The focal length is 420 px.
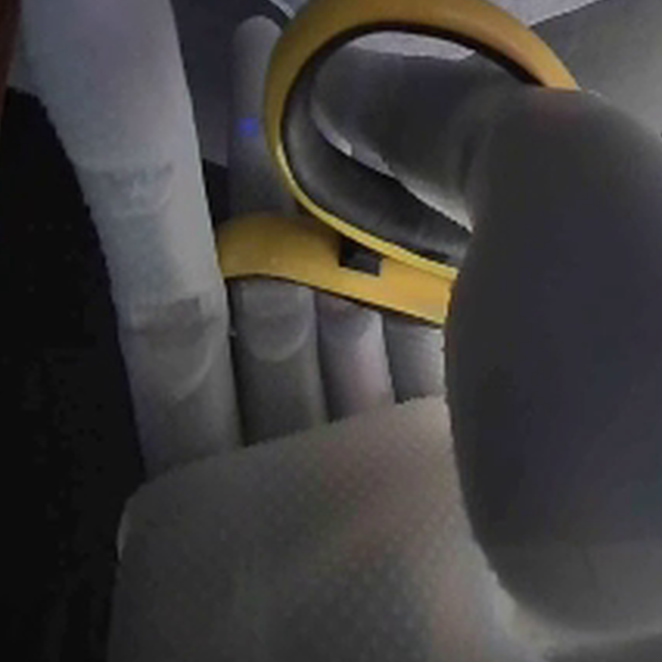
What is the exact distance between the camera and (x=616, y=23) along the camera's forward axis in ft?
0.776

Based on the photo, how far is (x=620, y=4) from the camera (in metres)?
0.215

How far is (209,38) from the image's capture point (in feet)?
0.729

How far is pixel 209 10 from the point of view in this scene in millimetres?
201

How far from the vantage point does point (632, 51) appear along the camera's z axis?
0.904 ft

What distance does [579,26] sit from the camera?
0.788 feet

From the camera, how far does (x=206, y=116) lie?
0.298 m
